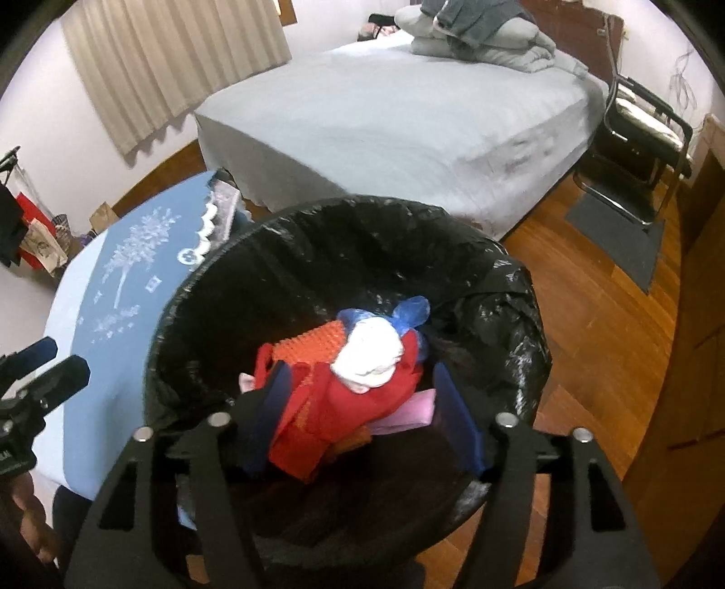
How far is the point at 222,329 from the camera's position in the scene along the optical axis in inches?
11.24

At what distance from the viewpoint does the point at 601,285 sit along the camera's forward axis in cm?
69.7

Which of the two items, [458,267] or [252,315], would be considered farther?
[252,315]

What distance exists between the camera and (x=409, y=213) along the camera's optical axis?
9.94 inches

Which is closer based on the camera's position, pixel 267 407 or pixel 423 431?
pixel 267 407

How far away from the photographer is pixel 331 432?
0.785 ft

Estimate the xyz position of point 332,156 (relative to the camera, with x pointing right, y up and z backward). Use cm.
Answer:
(-5.9, 26.7, -47.8)

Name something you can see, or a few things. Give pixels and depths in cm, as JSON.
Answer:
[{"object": "white crumpled wad", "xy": [369, 354], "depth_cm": 25.4}, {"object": "red rag", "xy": [349, 408], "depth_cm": 24.7}, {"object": "blue tree-print cloth", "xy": [132, 263], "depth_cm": 33.7}, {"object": "grey bed", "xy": [408, 109], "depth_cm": 51.9}, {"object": "black-lined trash bin", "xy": [345, 218], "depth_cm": 28.7}]

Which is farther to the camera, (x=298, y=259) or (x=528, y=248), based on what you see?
(x=528, y=248)

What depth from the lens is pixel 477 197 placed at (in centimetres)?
48.9

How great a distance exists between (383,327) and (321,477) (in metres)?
0.161

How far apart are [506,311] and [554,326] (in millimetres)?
678

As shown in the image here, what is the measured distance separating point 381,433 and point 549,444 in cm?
21.4

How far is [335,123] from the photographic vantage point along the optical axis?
52.8cm

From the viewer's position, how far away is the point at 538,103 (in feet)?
1.793

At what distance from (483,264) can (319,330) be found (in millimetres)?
195

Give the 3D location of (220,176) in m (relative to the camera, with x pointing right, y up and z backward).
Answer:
(-0.279, 0.235, -0.452)

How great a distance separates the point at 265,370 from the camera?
30.3 cm
